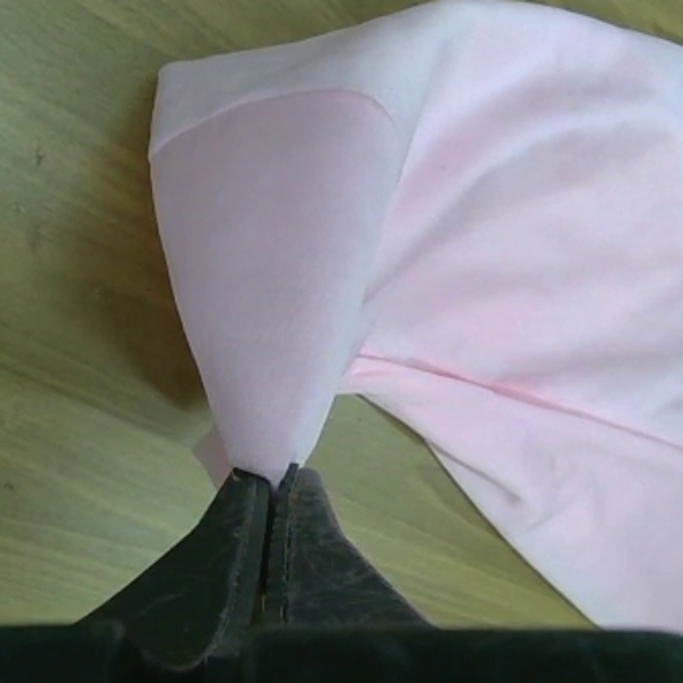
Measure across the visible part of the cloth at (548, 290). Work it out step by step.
Actual size ≈ 20.7 cm
Endpoints: (463, 486), (658, 41)
Size in pixels = √((658 − 463)² + (486 − 41)²) = 486 px
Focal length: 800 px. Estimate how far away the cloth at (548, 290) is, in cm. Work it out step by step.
Distance from the camera = focal length × actual size / size in pixels = 800 × 20.7 / 486 = 34.1 cm
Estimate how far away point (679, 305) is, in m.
0.38
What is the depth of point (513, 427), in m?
0.35
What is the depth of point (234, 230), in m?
0.22
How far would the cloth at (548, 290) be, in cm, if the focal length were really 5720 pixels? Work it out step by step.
Distance from the camera = focal length × actual size / size in pixels = 5720 × 20.7 / 486 = 243.6 cm
